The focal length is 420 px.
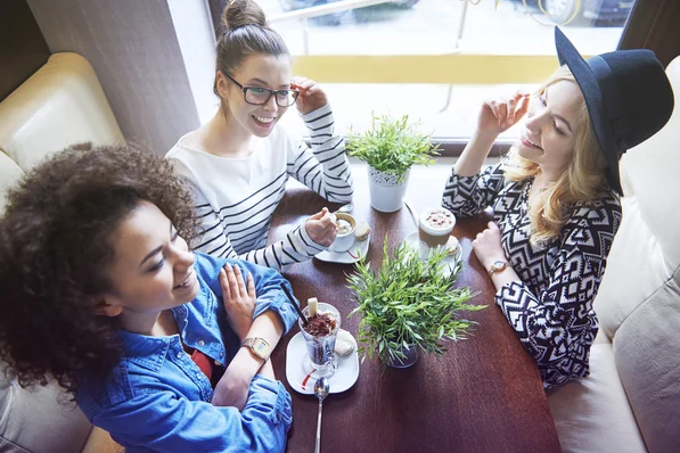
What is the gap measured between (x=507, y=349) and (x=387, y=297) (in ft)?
1.15

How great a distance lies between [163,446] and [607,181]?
3.80ft

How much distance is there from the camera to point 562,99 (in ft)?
3.44

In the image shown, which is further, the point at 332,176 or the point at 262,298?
the point at 332,176

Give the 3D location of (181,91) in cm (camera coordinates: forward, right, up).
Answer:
(167, -64, 54)

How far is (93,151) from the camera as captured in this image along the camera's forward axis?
797 mm

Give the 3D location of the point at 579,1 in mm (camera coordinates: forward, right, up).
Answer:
(1658, 956, 899)

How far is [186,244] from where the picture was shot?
89cm

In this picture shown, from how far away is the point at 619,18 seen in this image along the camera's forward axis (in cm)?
170

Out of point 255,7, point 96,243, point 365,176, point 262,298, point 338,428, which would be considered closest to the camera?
point 96,243

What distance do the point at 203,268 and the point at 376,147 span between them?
0.60m

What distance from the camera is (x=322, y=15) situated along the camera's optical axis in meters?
1.76

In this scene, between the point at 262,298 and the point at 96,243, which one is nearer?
the point at 96,243

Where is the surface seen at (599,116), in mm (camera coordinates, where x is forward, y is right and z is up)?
(947, 593, 251)

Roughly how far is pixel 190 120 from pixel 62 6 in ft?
1.84

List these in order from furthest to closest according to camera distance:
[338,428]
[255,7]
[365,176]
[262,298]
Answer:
[365,176]
[255,7]
[262,298]
[338,428]

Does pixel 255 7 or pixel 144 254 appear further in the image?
pixel 255 7

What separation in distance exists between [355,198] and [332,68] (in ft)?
2.48

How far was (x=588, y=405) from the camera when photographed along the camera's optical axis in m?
1.21

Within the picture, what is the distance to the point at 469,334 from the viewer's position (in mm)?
992

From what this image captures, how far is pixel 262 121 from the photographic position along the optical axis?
124 cm

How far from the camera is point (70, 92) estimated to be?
1.46 m

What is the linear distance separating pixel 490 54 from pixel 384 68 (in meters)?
0.46
